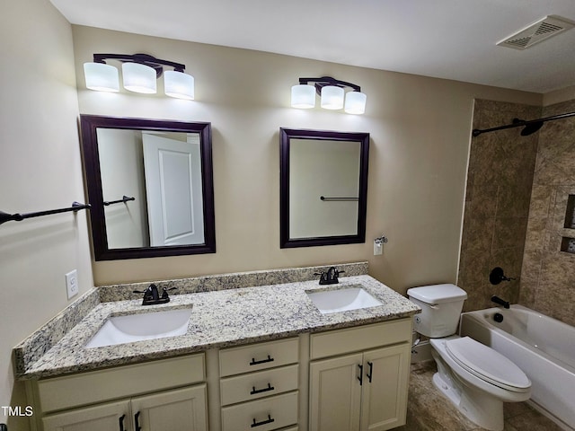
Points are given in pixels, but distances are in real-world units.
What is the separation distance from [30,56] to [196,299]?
4.26 feet

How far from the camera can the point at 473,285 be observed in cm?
221

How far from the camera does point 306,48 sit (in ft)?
4.86

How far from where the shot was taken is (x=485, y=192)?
2.12 m

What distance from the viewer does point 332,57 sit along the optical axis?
5.18ft

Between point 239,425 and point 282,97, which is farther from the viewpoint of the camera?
point 282,97

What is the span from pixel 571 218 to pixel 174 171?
308 centimetres

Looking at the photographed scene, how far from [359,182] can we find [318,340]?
1.08 m

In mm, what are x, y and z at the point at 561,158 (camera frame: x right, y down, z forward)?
(2257, -469, 2074)

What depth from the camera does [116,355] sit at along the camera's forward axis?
974mm

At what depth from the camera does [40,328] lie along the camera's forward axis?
1.00 m

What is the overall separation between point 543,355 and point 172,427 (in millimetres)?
2307

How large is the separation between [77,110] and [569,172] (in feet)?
11.3

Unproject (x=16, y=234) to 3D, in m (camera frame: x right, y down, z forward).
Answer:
(-0.98, 0.07, 0.91)

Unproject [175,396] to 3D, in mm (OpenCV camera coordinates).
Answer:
(-477, 772, 1075)

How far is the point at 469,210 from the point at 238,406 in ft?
7.12

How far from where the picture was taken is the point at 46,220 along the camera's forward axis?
3.49 feet

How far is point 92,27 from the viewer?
1.28 metres

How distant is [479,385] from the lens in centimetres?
149

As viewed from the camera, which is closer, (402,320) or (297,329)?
(297,329)

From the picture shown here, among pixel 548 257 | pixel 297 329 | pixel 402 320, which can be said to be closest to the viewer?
pixel 297 329

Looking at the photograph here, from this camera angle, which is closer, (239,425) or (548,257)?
(239,425)

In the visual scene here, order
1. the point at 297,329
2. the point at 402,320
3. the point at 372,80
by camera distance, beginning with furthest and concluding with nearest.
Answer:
the point at 372,80 → the point at 402,320 → the point at 297,329
